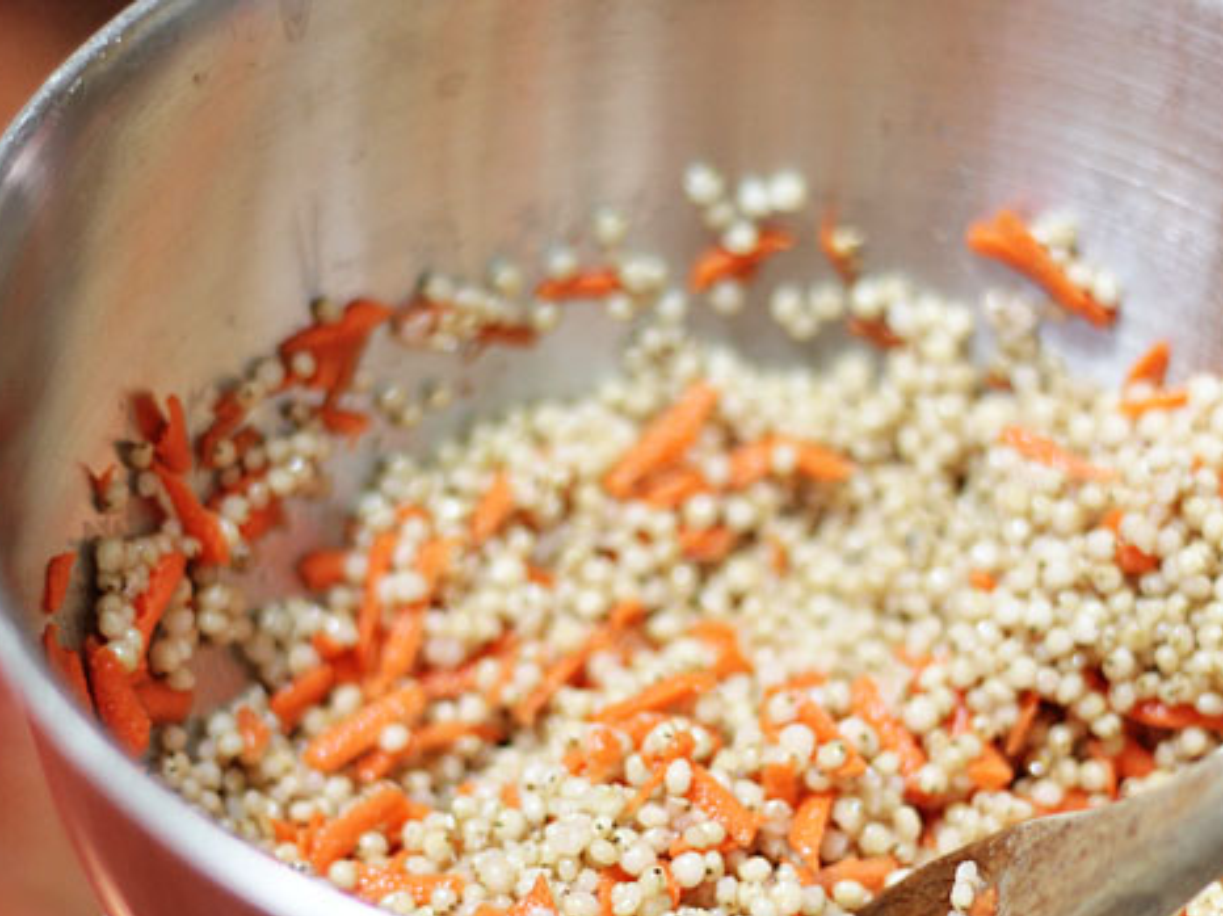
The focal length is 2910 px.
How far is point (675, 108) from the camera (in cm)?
39.6
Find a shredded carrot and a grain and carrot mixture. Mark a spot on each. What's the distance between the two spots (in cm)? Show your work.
Shredded carrot: pixel (1035, 263), depth ~ 39.3 cm
Grain and carrot mixture: pixel (738, 607), depth ~ 40.4 cm
Difference across the image ~ 6.1 cm
Depth difference = 40.4 - 39.3 = 1.1 cm
Distance = sqrt(difference across the image**2 + depth difference**2) = sqrt(6.1**2 + 1.1**2) = 6.2 cm
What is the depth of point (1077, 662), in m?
0.38
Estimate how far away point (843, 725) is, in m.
0.37
